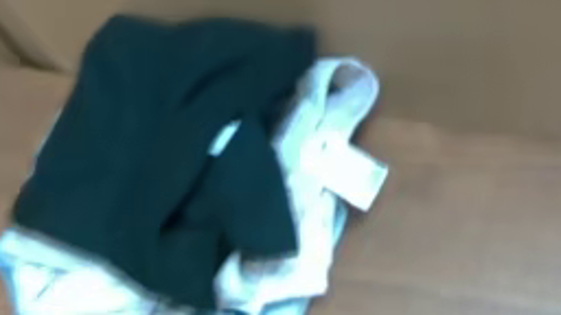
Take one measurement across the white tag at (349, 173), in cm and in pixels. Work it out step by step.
Real size: about 5.6 cm
Endpoints: (317, 155), (378, 190)
Apparent size = sqrt((378 - 317)^2 + (190 - 155)^2) = 70 px
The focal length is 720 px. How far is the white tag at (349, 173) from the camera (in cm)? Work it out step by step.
Distance from the camera = focal length * real size / apparent size = 720 * 5.6 / 70 = 57.6 cm
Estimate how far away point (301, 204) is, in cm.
56.3
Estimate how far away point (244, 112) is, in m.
0.515
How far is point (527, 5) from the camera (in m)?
0.505
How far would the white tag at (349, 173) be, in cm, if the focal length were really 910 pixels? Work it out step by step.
Distance from the camera = focal length * real size / apparent size = 910 * 5.6 / 70 = 72.8 cm
